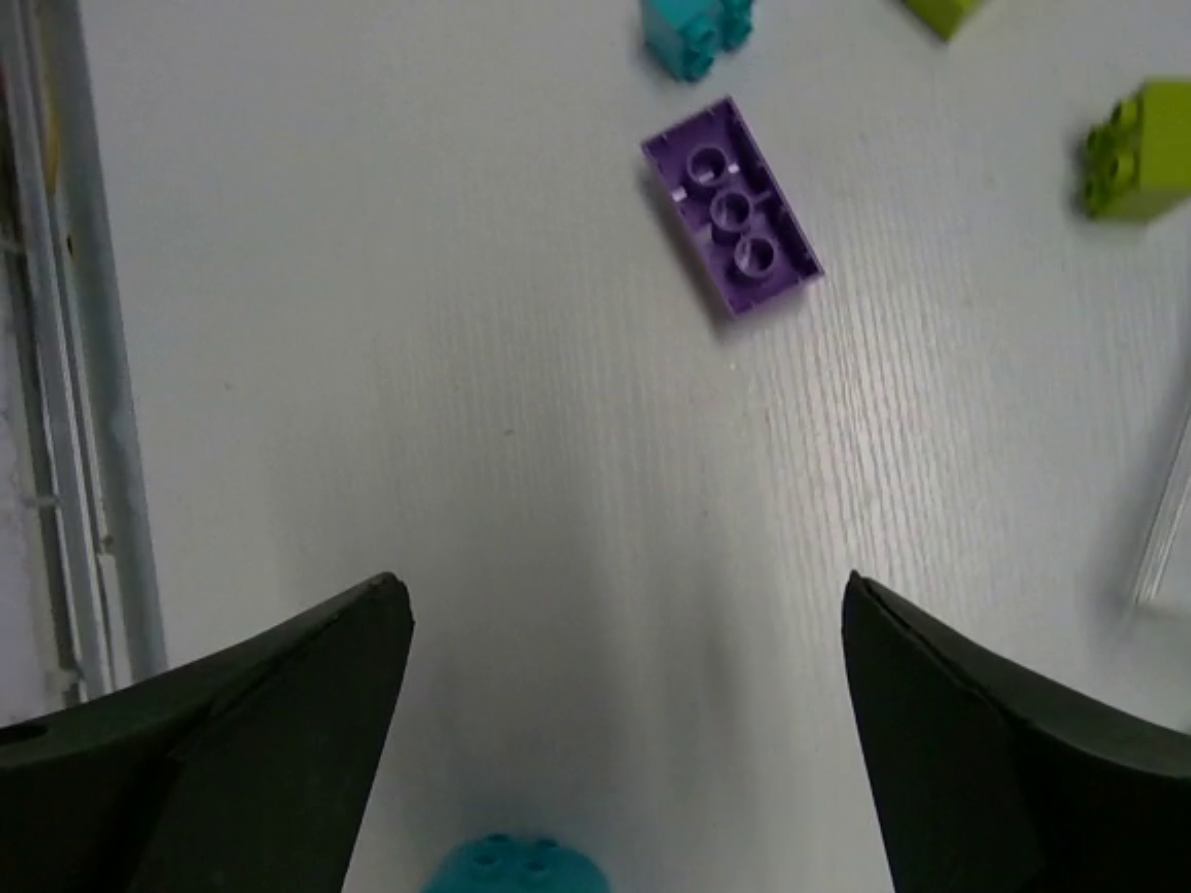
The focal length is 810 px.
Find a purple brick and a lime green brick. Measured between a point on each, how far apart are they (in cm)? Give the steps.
Purple brick: at (747, 237), depth ~ 24.8 cm
Lime green brick: at (1148, 155), depth ~ 23.0 cm
Difference across the image ~ 11.5 cm
Depth difference = 24.8 - 23.0 = 1.8 cm
Straight-line distance = sqrt(difference across the image**2 + depth difference**2) = sqrt(11.5**2 + 1.8**2) = 11.6 cm
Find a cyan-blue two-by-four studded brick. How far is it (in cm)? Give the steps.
Location: (688, 31)
Edges: (646, 41), (743, 41)
Size in pixels = 743 - 646 = 97 px
Actual size ~ 3.2 cm
Depth = focal length * actual size / size in pixels = 810 * 3.2 / 97 = 26.7 cm
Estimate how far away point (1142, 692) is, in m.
0.261
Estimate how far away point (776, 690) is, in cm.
27.0
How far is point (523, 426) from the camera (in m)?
0.275
